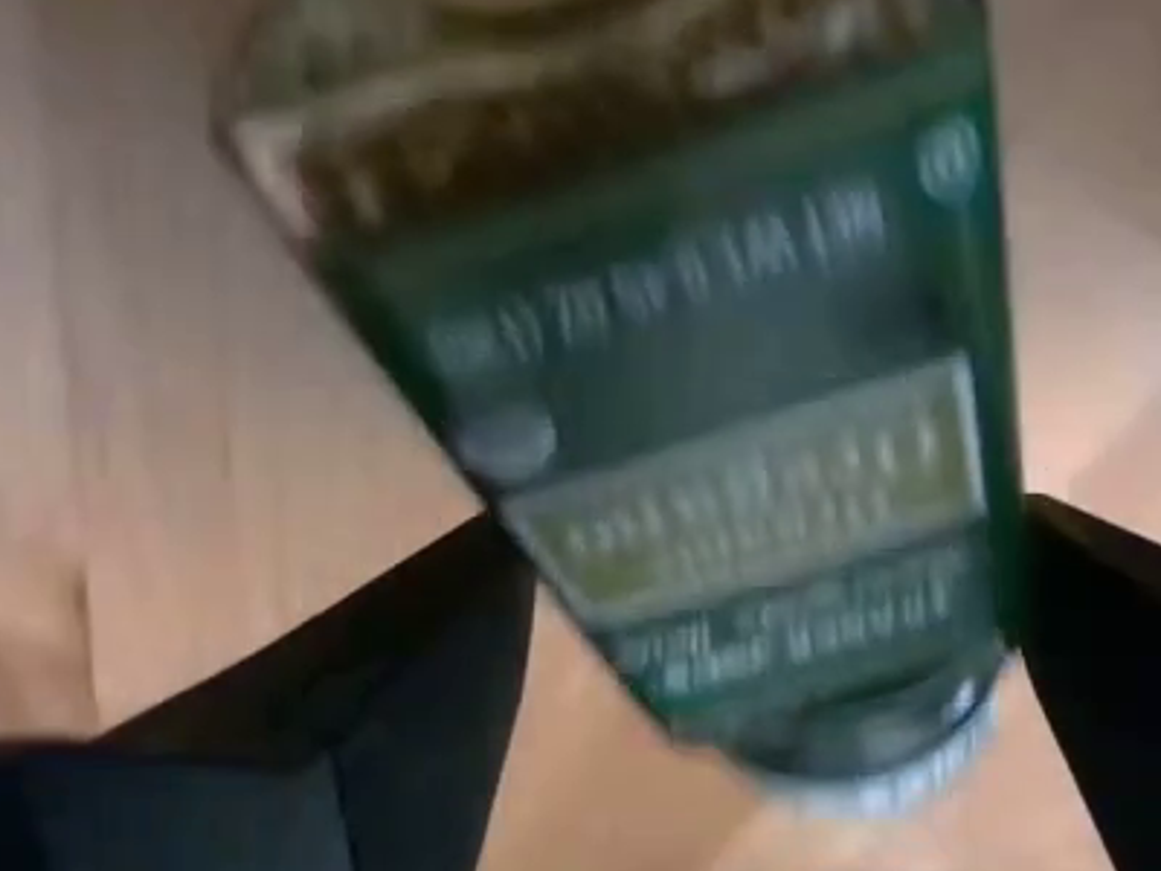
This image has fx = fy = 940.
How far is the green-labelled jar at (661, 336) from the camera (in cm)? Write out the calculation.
Physical size ~ 4.5 cm
Edges: (361, 336), (1011, 336)
Size in pixels = 1011 - 361 = 650 px
Depth = focal length * physical size / size in pixels = 940 * 4.5 / 650 = 6.5 cm
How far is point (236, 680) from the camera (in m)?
0.066
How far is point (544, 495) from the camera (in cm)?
7.0
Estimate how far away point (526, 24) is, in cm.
5.3
